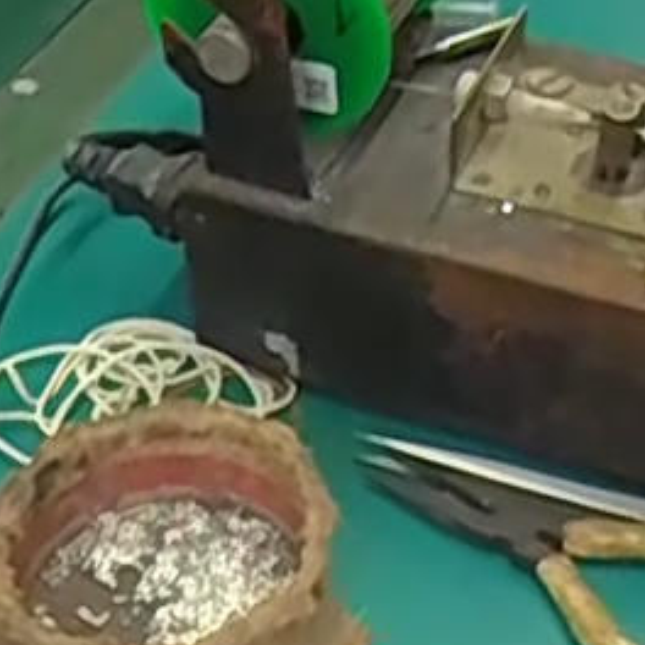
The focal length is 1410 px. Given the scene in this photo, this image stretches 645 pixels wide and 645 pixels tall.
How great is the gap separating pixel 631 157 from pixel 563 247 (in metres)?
0.040

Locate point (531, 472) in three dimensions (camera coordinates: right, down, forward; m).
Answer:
(0.059, 0.042, 0.394)

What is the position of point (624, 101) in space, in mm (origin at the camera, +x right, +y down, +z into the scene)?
(82, -60, 377)

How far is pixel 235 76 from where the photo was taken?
36.2 centimetres

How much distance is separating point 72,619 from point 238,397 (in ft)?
0.289

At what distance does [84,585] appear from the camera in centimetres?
37.3

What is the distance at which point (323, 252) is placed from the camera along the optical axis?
0.385 m

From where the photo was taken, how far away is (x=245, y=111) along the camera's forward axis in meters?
0.371

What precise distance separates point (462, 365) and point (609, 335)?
0.158ft

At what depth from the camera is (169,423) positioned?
37.0 centimetres

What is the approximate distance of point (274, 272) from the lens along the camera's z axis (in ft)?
1.307

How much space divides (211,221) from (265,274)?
0.021 meters

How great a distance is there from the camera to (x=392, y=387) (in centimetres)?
40.8

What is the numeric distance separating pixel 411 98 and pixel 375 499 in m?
0.116

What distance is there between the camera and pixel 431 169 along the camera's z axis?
389mm

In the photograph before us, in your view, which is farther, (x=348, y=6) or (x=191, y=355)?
(x=191, y=355)

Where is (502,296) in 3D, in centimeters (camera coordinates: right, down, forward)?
(4.7, -0.7, 36.8)

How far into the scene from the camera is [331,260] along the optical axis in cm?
38.5

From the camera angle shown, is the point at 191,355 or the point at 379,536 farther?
the point at 191,355

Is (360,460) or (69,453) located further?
(360,460)

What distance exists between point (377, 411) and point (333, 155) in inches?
3.07
